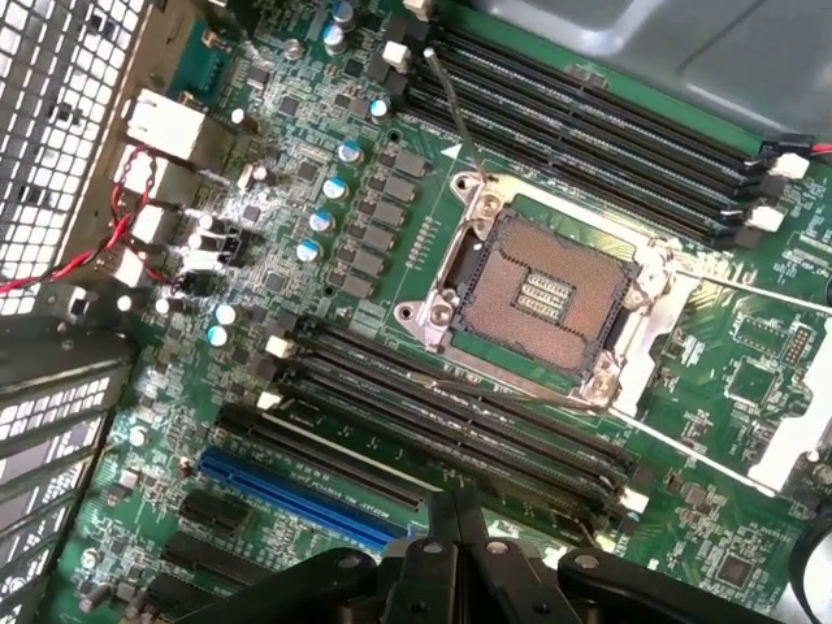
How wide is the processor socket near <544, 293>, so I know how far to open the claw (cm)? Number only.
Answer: 5.9
